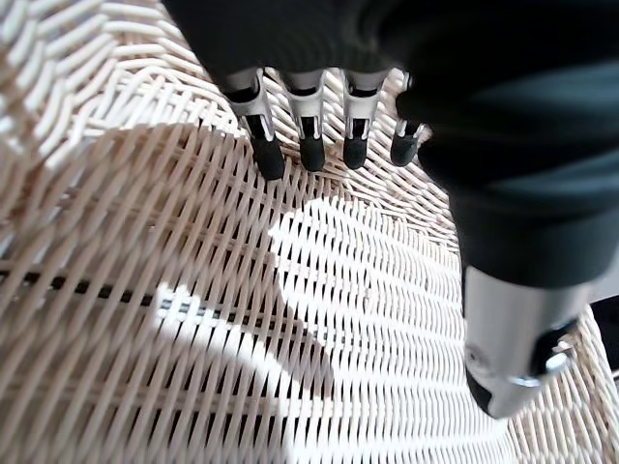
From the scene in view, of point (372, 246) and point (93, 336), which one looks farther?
point (372, 246)

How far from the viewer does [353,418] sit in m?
0.134

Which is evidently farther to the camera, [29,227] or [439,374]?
[439,374]

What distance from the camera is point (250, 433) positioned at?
106 millimetres

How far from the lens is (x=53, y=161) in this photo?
95 millimetres

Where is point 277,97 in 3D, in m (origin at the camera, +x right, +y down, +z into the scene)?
(-0.018, -0.070, 0.139)

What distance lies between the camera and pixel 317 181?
0.168m

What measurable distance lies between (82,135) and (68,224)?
1.27 inches

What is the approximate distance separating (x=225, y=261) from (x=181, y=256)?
1.8cm

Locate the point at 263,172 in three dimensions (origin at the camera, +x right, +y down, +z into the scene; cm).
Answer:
(-2.4, -3.4, 13.6)

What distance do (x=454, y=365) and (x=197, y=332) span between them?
16.0 centimetres

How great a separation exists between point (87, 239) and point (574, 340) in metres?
0.278

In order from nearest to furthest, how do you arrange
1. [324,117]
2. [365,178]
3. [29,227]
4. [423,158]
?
[423,158]
[29,227]
[324,117]
[365,178]

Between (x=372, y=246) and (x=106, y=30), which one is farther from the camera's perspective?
(x=372, y=246)

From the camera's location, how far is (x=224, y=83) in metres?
0.090

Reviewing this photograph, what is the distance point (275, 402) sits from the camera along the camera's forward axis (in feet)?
0.379

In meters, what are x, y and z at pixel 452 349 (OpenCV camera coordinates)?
(0.087, 0.065, 0.196)

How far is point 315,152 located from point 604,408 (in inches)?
9.08

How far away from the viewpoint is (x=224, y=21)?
0.201ft

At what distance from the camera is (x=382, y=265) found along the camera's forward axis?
179mm

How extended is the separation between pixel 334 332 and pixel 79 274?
0.326 feet

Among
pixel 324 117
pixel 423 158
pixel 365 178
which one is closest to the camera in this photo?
pixel 423 158

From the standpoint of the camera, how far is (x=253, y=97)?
0.331 ft
